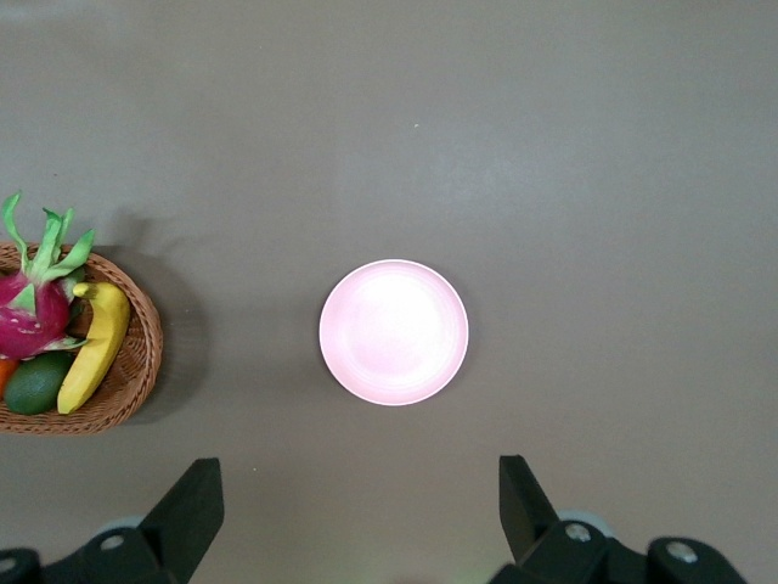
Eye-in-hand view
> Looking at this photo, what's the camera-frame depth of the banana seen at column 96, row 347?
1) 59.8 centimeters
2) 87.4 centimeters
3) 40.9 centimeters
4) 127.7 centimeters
1
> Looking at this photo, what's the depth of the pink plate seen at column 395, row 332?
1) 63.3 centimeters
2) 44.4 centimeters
1
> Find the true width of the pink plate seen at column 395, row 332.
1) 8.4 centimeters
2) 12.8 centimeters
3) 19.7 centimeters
3
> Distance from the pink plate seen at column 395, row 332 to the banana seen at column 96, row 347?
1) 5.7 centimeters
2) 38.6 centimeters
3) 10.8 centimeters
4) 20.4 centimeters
2
